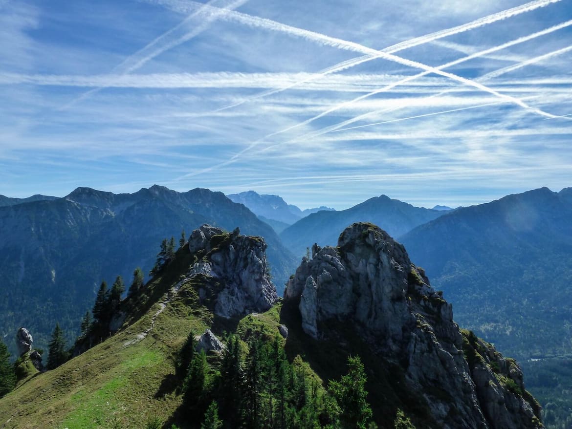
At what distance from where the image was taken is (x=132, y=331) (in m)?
76.8

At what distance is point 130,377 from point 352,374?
40099 mm

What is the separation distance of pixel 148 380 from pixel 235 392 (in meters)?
16.3

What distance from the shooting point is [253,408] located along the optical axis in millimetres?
57250

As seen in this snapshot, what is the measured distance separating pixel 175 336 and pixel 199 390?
24108 millimetres

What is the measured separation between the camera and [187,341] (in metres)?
62.8

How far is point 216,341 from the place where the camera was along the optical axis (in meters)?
71.9

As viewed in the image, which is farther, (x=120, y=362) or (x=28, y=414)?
(x=120, y=362)

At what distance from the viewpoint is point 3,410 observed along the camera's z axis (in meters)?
53.6

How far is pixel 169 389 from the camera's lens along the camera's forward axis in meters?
56.5

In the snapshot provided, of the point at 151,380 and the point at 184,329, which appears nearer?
the point at 151,380

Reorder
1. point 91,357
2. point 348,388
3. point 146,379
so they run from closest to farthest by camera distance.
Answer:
point 348,388, point 146,379, point 91,357

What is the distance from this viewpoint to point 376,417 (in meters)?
75.9

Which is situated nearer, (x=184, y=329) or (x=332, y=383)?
(x=332, y=383)

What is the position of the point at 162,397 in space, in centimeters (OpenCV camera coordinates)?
(-2155, 3196, 5406)

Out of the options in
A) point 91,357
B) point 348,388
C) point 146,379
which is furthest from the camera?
point 91,357

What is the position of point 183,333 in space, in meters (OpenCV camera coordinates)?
(-25.65, 29.79, 77.19)

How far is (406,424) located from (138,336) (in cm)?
6892

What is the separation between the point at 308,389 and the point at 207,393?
76.9 feet

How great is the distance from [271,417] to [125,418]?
25320mm

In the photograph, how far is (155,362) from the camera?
206 ft

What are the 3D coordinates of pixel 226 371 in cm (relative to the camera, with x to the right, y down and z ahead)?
(-1090, 2861, 5638)

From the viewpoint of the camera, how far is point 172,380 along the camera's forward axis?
58.9 meters
